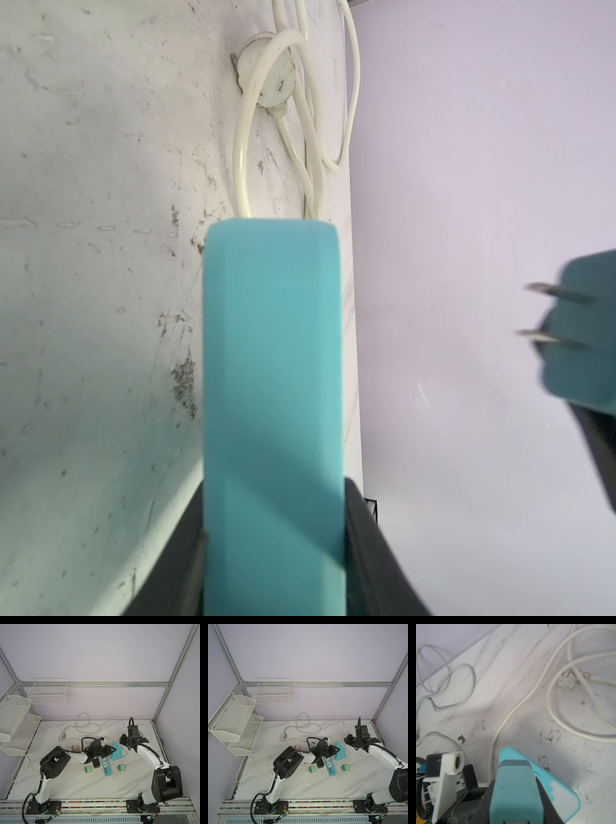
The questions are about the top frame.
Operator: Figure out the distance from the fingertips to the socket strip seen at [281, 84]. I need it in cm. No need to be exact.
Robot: Around 20 cm.
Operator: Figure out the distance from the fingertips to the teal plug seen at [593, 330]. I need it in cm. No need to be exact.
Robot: Around 10 cm.
